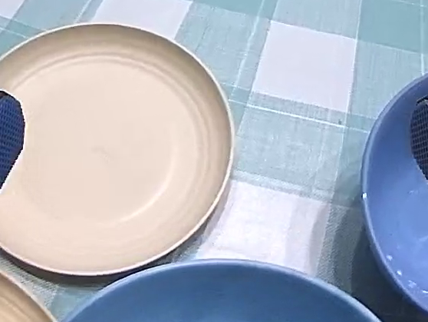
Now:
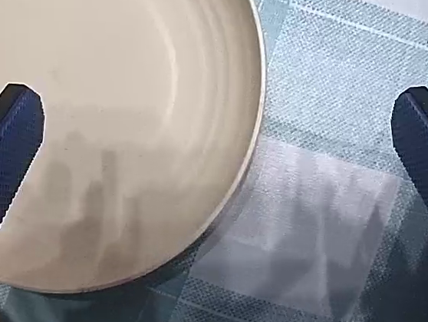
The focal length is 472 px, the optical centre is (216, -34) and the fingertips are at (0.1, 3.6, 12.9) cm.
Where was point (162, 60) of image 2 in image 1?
[166, 140]
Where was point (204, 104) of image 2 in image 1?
[195, 164]
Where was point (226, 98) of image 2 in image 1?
[209, 159]
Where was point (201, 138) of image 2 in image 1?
[193, 184]
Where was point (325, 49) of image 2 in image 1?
[271, 129]
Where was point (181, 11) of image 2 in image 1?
[177, 110]
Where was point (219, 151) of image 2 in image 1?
[205, 190]
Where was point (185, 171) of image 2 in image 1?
[183, 205]
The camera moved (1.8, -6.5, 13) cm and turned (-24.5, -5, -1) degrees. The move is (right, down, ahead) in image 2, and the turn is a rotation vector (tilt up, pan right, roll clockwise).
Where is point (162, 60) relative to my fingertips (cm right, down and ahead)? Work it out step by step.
In image 1: (166, 140)
Lens distortion: too large to triangulate
Estimated depth ≈ 21.1 cm
Right of the camera = (x - centre x) · depth / focal length = (162 - 216) · 21.1 / 472 = -2.4 cm
Down from the camera = (y - centre y) · depth / focal length = (60 - (-34)) · 21.1 / 472 = 4.2 cm
From the fingertips = (right, down, depth) - fingertips = (-2.4, 4.2, 21.1) - (0.1, 3.6, 12.9) = (-2.5, 0.6, 8.2) cm
If I closed now, would that point be between the fingertips? no
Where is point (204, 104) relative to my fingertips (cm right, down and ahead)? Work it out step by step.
In image 1: (195, 164)
Lens distortion: large, but it mostly cancels out here
With the camera's turn undone = (195, 164) rotated by (24.5, 5, 1) degrees = (235, -48)
Parallax in y = -48 - 104 = -152 px
Pixels from centre = -48 - (-34) = -14 px
Depth = (focal length · move down - pixels from centre · move ahead) / parallax = (472 · (-6.5) - (-14) · 13) / (-152) = (-3068 - (-182)) / (-152) = -2886 / (-152) = 19.0 cm
Right of the camera = (x - centre x) · depth / focal length = (204 - 216) · 19.0 / 472 = -0.5 cm
Down from the camera = (y - centre y) · depth / focal length = (104 - (-34)) · 19.0 / 472 = 5.6 cm
From the fingertips = (right, down, depth) - fingertips = (-0.5, 5.6, 19.0) - (0.1, 3.6, 12.9) = (-0.6, 2.0, 6.1) cm
If I closed now, would that point be between the fingertips? no
